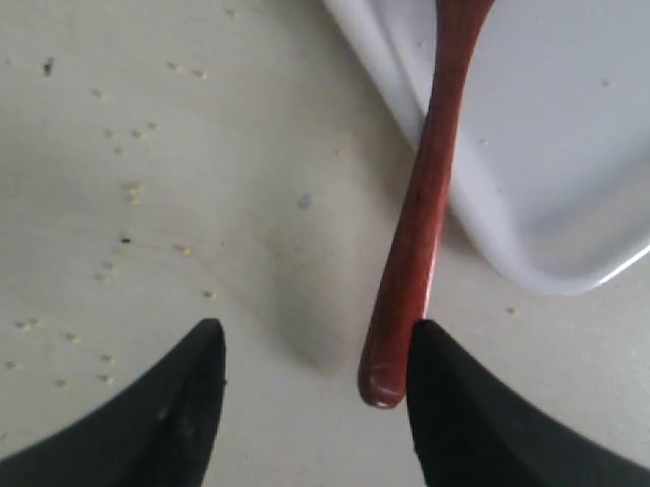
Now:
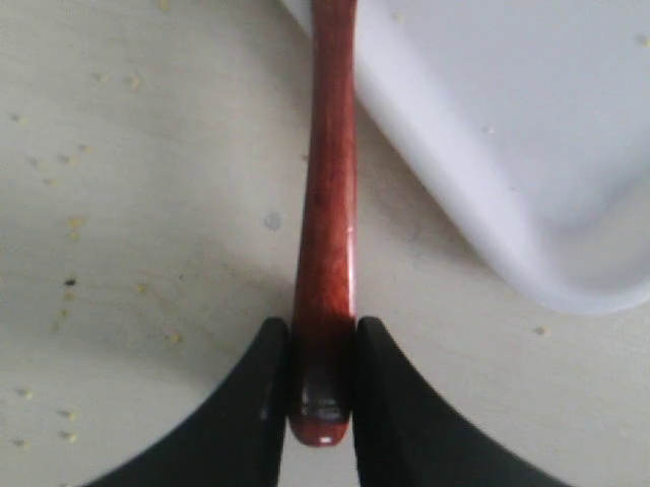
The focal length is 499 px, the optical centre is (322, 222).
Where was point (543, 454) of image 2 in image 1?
hidden
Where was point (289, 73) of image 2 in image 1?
[330, 80]
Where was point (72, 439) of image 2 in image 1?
[109, 382]
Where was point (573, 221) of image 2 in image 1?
[543, 222]
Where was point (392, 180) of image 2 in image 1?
[404, 176]
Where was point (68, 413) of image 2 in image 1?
[109, 358]
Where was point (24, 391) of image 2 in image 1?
[73, 335]
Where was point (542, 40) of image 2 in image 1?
[529, 75]
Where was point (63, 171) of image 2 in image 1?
[132, 144]
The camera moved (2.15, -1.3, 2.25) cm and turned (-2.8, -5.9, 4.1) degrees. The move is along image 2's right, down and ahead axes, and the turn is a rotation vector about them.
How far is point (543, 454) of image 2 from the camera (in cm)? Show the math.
Match in image 1: hidden, so can't triangulate
Depth ≈ 13.9 cm
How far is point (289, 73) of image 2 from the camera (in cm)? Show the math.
Match in image 1: (330, 80)
Lens distortion: small
Without the rotation = (330, 80) rotated by (2.8, 5.9, -4.1) degrees = (371, 50)
Disparity in x = 371 − 289 = 82 px
Pixels from centre = 371 − 322 = 49 px
Depth = (focal length × move right − pixels from centre × move ahead) / disparity = (499 × 2.15 − 49 × 2.25) / 82 = (1072.85 − 110.25) / 82 = 962.6 / 82 = 11.7 cm
